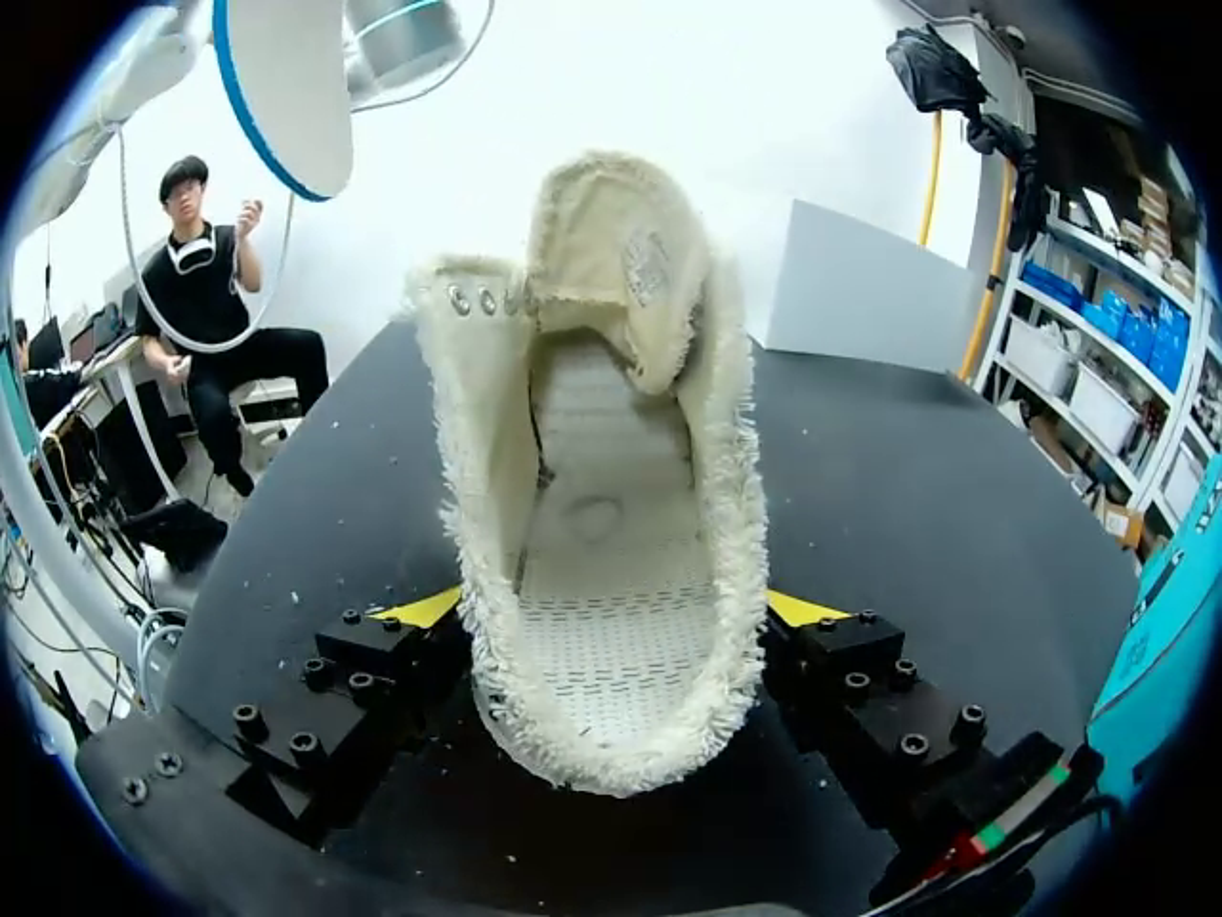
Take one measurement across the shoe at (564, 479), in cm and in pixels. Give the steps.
Actual span: about 7.4 cm
Endpoints: (450, 497), (758, 451)
Apparent span = sqrt((758 - 450)^2 + (497 - 451)^2) = 311 px
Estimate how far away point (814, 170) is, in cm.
112.9
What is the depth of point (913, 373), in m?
0.352
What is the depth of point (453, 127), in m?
0.965
